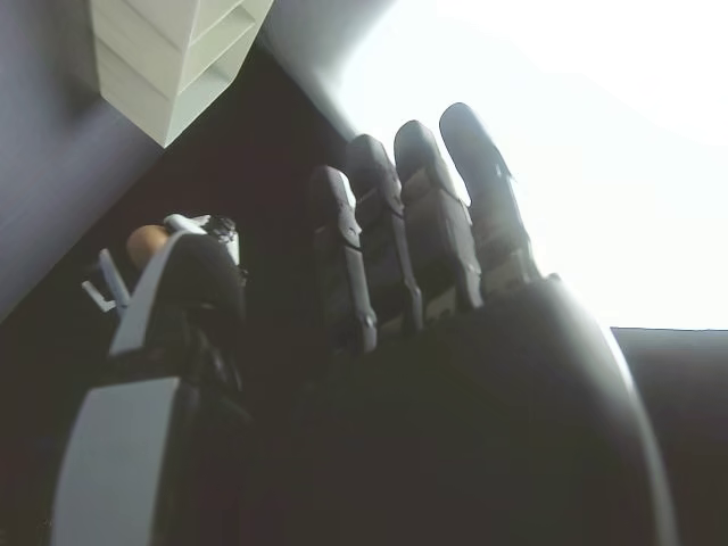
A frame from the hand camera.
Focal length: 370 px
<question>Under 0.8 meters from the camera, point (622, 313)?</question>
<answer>yes</answer>
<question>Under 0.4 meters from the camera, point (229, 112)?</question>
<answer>no</answer>
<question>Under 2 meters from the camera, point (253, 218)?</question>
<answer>yes</answer>
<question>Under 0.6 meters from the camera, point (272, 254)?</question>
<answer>no</answer>
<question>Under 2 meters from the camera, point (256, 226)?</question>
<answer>yes</answer>
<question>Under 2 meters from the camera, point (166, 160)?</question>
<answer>yes</answer>
